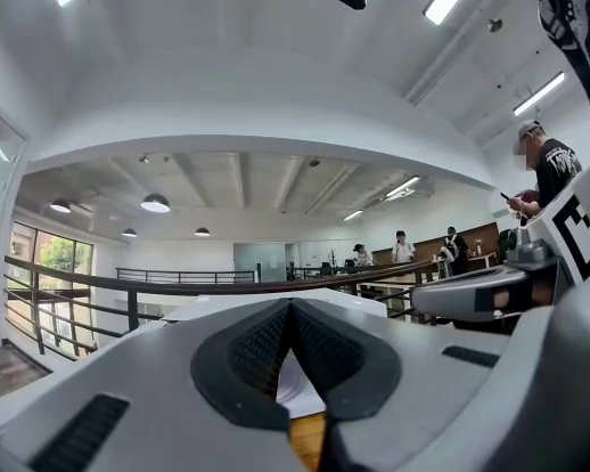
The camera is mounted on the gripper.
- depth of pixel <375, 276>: 1.29 meters
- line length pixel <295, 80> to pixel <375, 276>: 2.20 meters
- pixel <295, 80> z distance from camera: 1.51 meters
